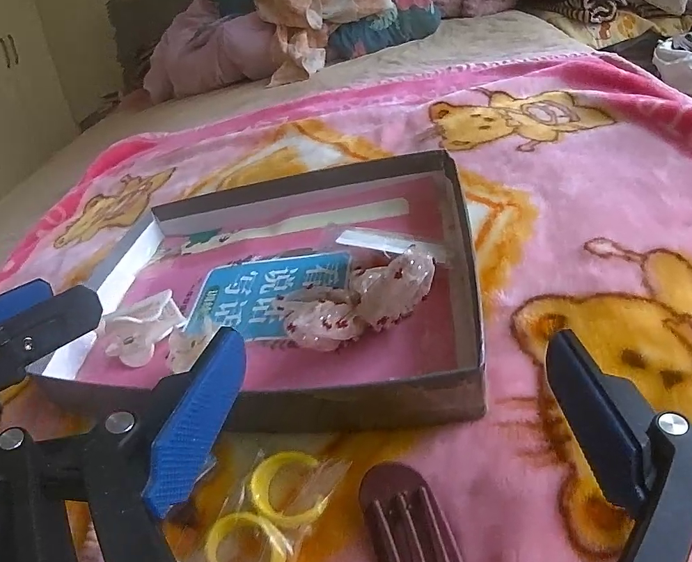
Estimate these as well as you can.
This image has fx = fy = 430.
is the camera less than 15 cm away from the spotted fabric scrunchie near (x=372, y=301)
(Y/N)
N
In this picture, how far from the camera is the dark maroon hair clip near (x=421, y=551)? Roughly is fine.
14 cm
please estimate depth for the pink cartoon blanket near (x=679, y=252)
Roughly is fine.
21 cm
depth from camera for the surface at (x=373, y=554)
Roughly is fine.
15 cm
How far apart, point to point, are the surface at (x=373, y=554) and the spotted fabric scrunchie near (x=372, y=301)? Roughly is fine.
12 cm
What's the distance from my viewpoint to the surface at (x=273, y=248)? Roughly is fine.
35 cm
